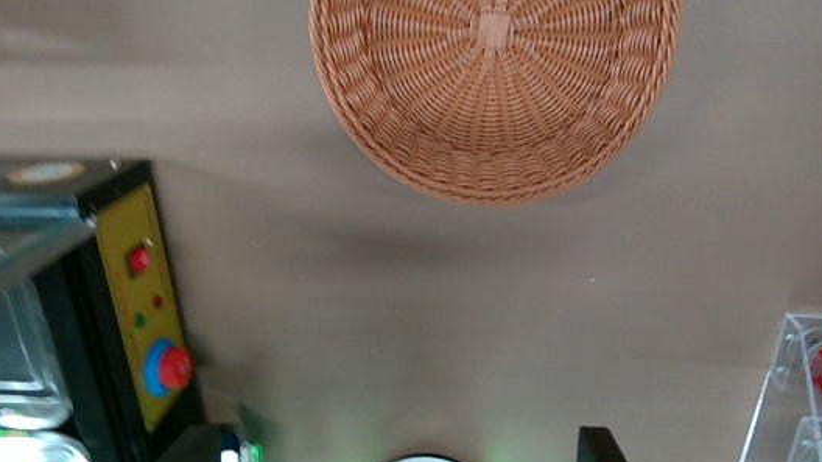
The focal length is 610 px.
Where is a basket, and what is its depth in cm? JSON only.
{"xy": [495, 2], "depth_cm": 51.2}
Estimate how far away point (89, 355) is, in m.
0.53
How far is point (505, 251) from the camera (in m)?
0.61
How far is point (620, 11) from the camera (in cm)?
50.9
